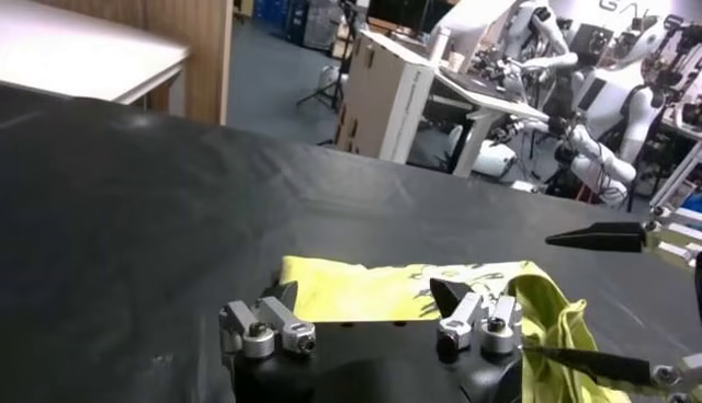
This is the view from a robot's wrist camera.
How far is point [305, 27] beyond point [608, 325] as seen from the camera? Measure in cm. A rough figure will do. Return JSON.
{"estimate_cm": 535}
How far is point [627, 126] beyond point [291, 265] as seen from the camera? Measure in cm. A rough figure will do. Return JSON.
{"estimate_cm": 141}
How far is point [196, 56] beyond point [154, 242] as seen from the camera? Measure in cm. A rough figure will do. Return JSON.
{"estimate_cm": 70}
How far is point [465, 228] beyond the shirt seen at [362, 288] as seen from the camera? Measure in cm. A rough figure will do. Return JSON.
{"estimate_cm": 20}
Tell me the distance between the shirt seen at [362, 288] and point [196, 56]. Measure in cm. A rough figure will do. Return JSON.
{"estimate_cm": 99}
